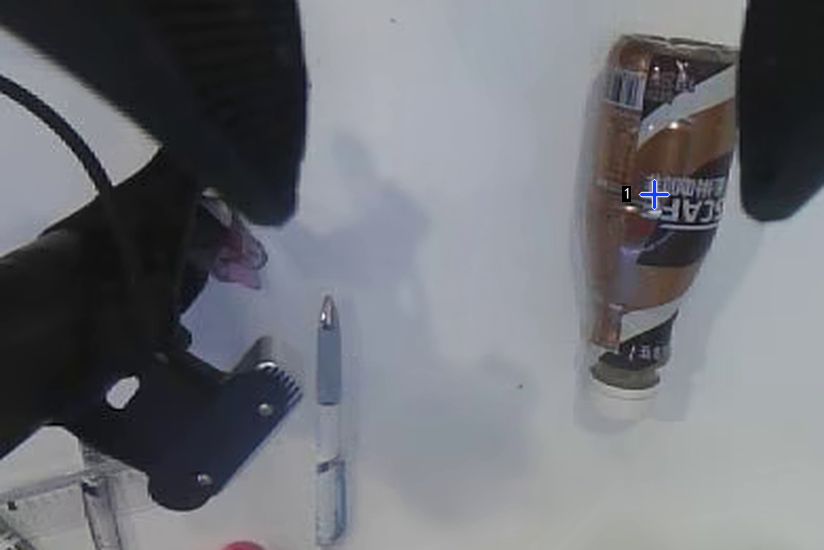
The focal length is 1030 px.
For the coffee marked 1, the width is 6.0 cm.
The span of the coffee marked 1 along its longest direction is 16.8 cm.
